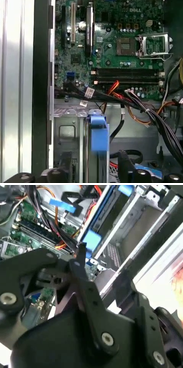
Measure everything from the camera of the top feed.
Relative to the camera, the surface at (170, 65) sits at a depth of 41 cm.
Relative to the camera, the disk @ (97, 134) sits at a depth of 23 cm.
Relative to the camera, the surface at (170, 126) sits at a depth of 35 cm.
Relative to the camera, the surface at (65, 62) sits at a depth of 38 cm.
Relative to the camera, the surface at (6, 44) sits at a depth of 39 cm.
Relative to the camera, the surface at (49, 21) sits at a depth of 22 cm.
